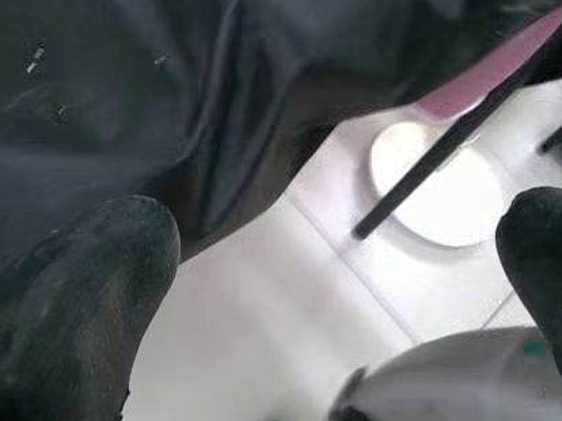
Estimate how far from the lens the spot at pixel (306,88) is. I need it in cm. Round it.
17
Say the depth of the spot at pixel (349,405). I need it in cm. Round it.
46
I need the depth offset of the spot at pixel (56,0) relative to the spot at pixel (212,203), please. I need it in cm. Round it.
-3
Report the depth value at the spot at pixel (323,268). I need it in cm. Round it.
100
